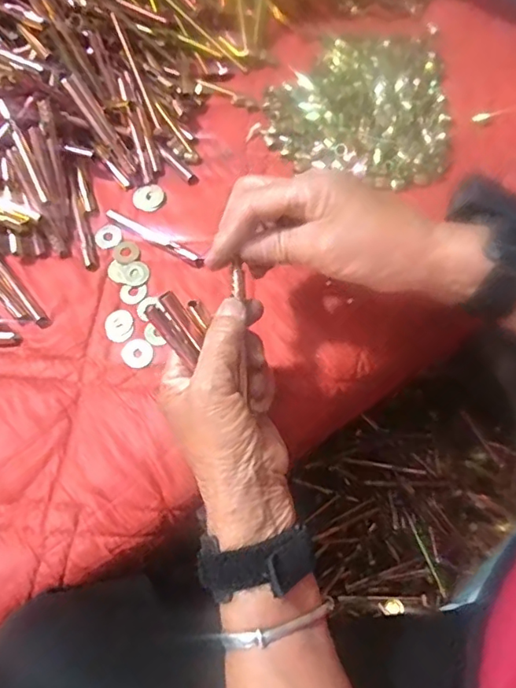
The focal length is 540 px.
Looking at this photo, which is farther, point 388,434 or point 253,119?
point 388,434

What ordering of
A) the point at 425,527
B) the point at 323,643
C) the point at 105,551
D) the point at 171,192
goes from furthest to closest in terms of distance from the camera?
the point at 425,527, the point at 171,192, the point at 105,551, the point at 323,643

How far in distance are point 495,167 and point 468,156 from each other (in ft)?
0.081

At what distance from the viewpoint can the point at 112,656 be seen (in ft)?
1.062

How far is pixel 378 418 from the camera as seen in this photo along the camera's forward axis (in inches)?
28.18

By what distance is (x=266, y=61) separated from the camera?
51.0cm

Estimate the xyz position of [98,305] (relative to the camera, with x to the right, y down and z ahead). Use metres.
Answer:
(-0.127, -0.030, 0.429)

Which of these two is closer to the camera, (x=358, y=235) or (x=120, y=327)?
(x=358, y=235)

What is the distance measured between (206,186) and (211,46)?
0.154 meters

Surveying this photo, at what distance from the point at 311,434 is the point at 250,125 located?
28.0cm

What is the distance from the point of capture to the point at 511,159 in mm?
459

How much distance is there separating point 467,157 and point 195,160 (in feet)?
0.768

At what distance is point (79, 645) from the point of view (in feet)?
1.032

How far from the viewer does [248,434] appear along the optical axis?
30.5 centimetres

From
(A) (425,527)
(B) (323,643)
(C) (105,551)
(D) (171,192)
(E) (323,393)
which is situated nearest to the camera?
(B) (323,643)

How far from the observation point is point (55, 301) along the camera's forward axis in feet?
1.405

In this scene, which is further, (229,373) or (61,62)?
(61,62)

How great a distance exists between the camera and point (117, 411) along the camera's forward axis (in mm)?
395

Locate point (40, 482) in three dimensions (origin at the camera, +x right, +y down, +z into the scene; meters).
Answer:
(-0.153, 0.097, 0.380)

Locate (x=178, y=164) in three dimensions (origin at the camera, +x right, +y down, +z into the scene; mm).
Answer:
(-69, -156, 469)

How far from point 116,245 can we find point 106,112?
11.8 centimetres

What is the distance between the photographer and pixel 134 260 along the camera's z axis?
441mm

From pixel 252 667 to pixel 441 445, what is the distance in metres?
0.511
